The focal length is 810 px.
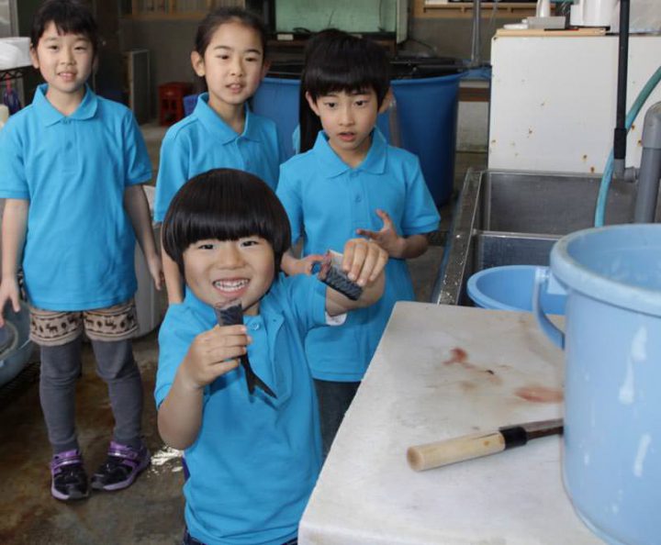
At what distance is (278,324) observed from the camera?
123cm

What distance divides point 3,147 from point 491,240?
132 centimetres

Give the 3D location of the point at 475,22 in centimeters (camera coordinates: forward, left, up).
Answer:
(598, -107, 185)

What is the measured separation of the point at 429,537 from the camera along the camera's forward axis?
689 millimetres

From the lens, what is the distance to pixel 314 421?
131 cm

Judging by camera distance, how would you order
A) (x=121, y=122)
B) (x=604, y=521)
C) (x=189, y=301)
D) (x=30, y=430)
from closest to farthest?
(x=604, y=521)
(x=189, y=301)
(x=121, y=122)
(x=30, y=430)

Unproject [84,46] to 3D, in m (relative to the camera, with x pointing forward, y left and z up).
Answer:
(2.15, 0.65, 0.60)

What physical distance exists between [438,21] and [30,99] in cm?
416

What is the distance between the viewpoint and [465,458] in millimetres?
790

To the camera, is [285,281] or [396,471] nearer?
[396,471]

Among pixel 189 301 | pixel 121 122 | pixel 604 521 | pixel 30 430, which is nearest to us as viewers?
pixel 604 521

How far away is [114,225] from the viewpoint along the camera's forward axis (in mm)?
2240

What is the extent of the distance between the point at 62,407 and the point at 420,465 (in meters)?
1.76

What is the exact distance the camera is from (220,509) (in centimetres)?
126

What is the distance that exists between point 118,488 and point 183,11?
7464 mm

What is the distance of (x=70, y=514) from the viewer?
2.27 m

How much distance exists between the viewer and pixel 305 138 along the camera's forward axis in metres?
2.13

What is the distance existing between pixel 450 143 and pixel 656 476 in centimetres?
513

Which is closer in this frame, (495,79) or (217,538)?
(217,538)

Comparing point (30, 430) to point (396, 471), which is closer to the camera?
point (396, 471)

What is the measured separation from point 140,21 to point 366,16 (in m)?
2.59

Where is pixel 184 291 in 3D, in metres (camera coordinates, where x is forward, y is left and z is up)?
(1.97, 0.36, -0.05)

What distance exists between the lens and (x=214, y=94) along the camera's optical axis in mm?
2043
